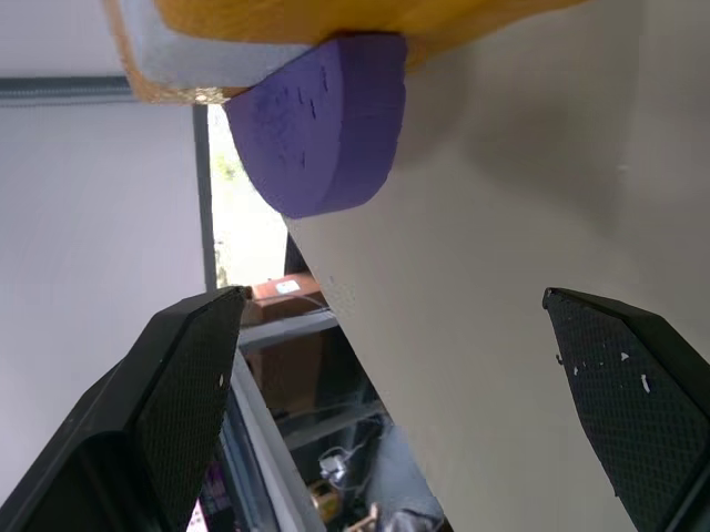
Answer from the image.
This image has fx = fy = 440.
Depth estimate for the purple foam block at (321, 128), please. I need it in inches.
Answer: about 5.0 in
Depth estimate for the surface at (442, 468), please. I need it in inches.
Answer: about 9.5 in
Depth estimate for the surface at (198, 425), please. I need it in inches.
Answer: about 2.9 in
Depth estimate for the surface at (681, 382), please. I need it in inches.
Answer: about 2.4 in
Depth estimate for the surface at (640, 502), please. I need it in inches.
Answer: about 2.8 in
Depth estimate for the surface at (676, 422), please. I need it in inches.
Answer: about 2.4 in
